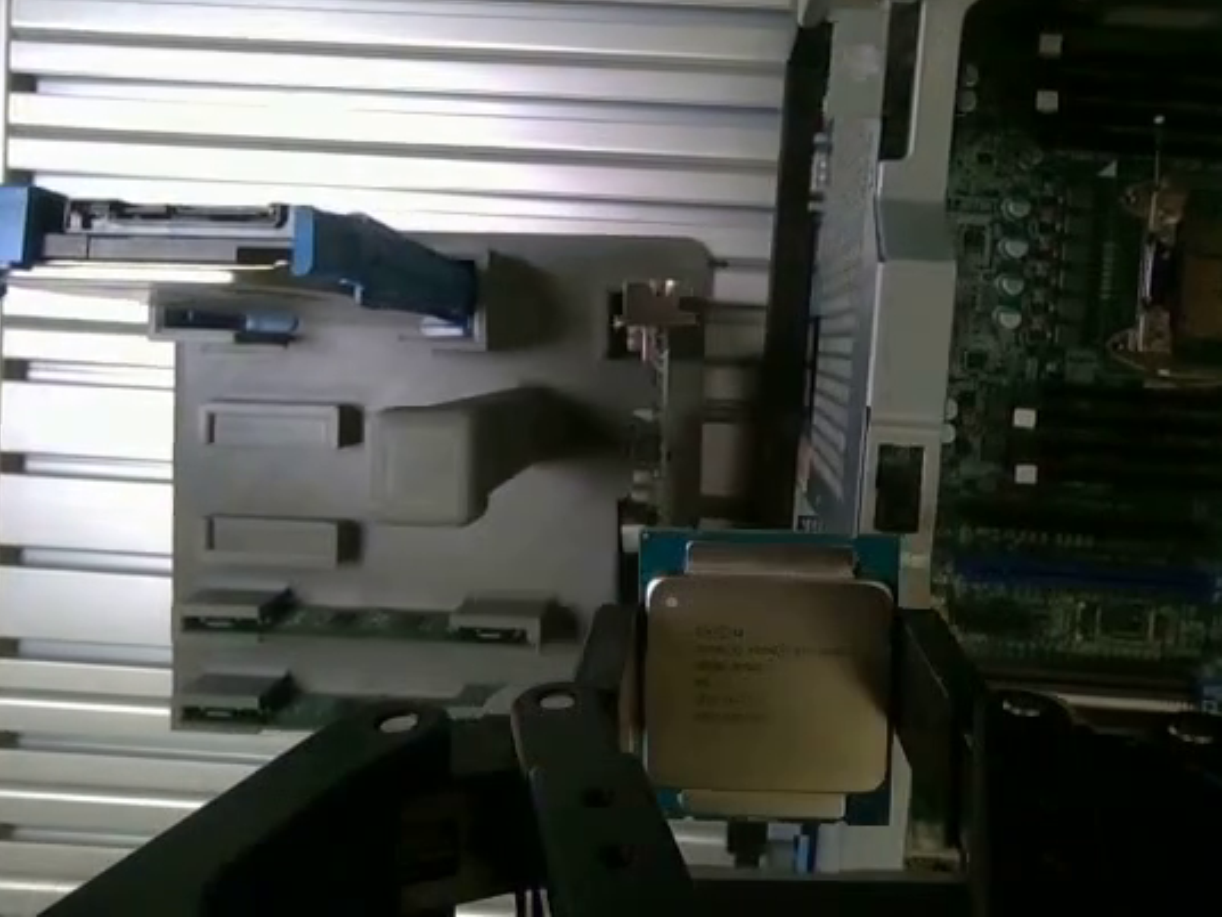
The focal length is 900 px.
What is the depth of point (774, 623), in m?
0.143
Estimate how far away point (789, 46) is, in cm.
36.0
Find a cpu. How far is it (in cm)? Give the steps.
Location: (767, 699)
Edges: (759, 818), (770, 531)
Size in the image = √((770 − 759)² + (818 − 531)²) = 287 px
Real size ≈ 4.6 cm
Depth = focal length × real size / size in the image = 900 × 4.6 / 287 = 14.4 cm
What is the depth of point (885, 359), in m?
0.194
